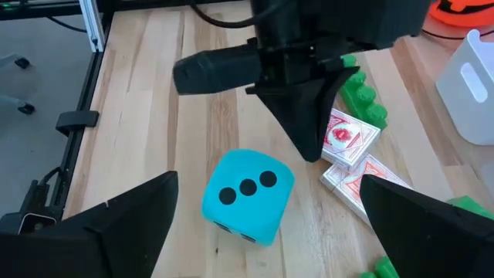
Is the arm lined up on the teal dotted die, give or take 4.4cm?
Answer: no
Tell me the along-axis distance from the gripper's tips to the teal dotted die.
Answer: 12.2cm
